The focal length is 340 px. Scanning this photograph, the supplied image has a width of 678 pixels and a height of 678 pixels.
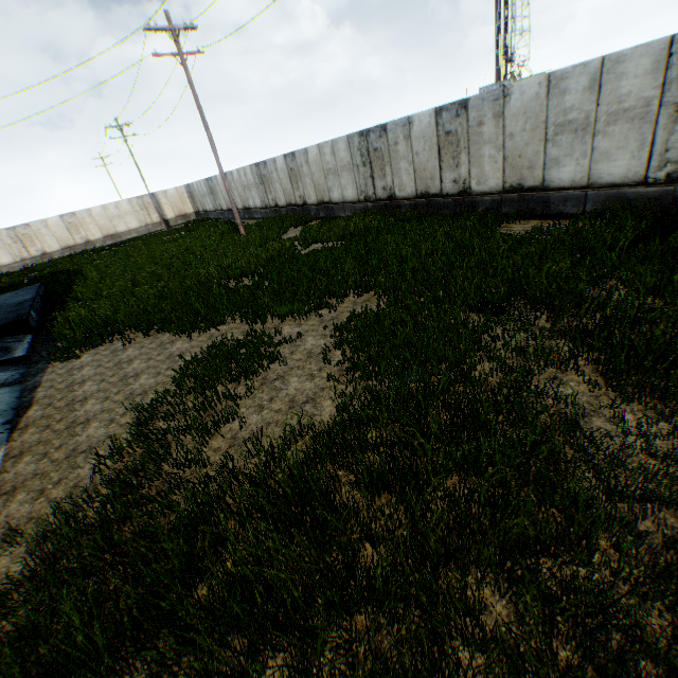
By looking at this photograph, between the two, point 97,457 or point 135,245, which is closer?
point 97,457

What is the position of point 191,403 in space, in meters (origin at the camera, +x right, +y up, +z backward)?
(-2.58, -1.12, -5.91)

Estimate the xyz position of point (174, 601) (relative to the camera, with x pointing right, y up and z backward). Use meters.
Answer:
(-1.35, -2.16, -2.79)

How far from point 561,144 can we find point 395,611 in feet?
38.3

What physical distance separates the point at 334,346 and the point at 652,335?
456cm

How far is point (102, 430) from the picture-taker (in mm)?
5770

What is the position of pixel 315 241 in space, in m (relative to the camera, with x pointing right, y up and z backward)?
(-1.01, 4.16, -14.39)

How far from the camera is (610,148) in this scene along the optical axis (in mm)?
8672

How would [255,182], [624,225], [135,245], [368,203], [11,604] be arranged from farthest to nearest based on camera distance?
[135,245], [255,182], [368,203], [624,225], [11,604]

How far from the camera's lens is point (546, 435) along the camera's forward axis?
11.8 ft

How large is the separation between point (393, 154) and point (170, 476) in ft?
46.4

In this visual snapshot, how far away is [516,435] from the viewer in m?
3.62

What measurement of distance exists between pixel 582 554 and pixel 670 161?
388 inches

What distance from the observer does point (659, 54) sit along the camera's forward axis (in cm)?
737

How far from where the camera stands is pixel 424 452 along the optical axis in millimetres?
3471

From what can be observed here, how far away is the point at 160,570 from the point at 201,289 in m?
9.25

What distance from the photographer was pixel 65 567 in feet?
11.4

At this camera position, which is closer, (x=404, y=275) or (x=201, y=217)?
(x=404, y=275)

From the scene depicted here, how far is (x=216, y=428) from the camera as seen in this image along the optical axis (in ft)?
16.4

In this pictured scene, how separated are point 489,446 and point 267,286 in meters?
8.00

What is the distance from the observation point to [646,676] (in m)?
2.10

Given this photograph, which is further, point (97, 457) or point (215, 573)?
point (97, 457)

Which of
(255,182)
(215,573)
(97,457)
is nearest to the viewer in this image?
(215,573)
